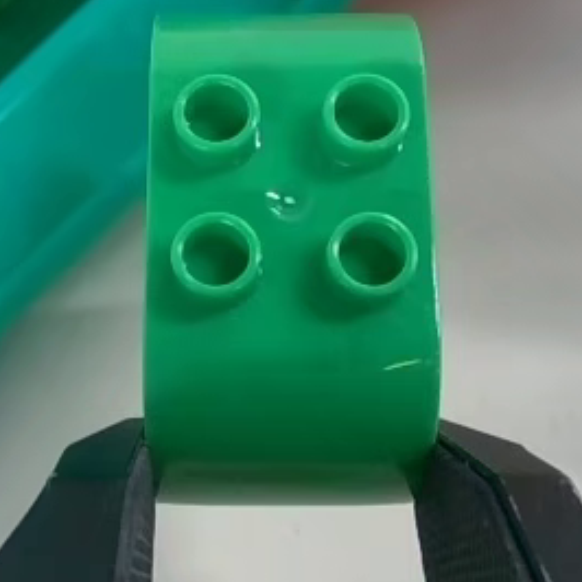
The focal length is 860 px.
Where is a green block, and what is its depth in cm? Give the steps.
Position in the image: (289, 263)
Edge pixels: (293, 18), (293, 499)
Span in pixels = 499 - 18 = 481 px
Real span ≈ 5.2 cm
Distance = focal length × real span / span in pixels = 860 × 5.2 / 481 = 9.3 cm
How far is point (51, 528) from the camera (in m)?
0.071
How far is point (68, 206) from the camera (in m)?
0.144
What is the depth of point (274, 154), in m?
0.090
